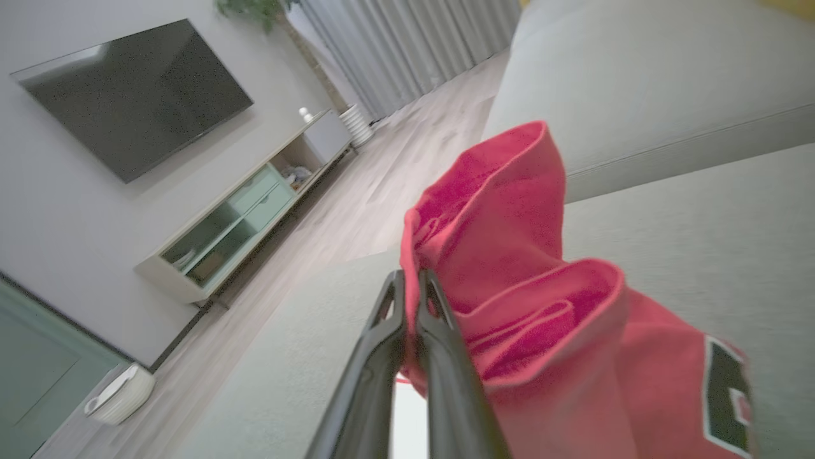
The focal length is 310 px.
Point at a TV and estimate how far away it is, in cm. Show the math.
Position in the image: (134, 95)
Edge pixels: (104, 43), (173, 153)
Span in pixels = sqrt((173 - 104)**2 + (153 - 43)**2) = 130 px
Actual span ~ 73.3 cm
Distance from the camera = focal length * actual span / span in pixels = 310 * 73.3 / 130 = 174.8 cm
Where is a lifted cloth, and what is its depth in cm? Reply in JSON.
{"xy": [503, 230], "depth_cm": 12.2}
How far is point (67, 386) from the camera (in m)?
1.927
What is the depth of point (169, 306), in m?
1.853
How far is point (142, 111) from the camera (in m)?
1.858
